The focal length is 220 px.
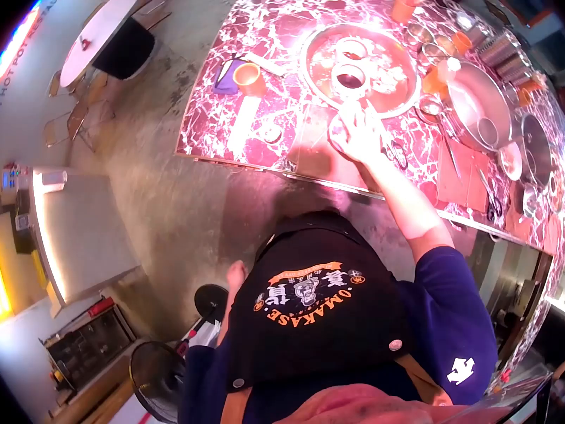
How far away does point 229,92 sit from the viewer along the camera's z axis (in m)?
0.661

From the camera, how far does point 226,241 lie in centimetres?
154.9

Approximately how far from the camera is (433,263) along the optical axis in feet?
0.901

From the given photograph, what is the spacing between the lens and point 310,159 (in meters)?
0.643

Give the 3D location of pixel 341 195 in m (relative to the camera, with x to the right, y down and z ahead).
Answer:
(0.387, -0.108, 1.399)

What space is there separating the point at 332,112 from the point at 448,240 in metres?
0.488

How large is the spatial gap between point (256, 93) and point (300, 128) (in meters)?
0.192

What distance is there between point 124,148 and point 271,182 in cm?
161.3

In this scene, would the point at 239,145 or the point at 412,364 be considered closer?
the point at 412,364

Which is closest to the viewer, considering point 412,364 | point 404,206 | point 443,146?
point 412,364

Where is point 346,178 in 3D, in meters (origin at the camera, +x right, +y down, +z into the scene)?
(0.194, -0.102, 0.635)

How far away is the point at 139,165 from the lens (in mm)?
1650

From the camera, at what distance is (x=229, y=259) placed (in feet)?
5.092

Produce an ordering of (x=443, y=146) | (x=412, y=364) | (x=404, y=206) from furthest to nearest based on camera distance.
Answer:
(x=443, y=146), (x=404, y=206), (x=412, y=364)

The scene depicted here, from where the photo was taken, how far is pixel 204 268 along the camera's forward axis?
5.217 ft

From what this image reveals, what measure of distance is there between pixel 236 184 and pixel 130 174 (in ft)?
3.803

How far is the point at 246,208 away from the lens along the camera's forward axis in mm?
1496

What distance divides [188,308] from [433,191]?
1919 millimetres

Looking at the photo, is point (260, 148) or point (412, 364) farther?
point (260, 148)

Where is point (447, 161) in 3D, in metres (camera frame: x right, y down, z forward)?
(0.575, -0.183, 0.583)

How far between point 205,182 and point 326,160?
3.805ft

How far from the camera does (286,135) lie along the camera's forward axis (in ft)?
2.131
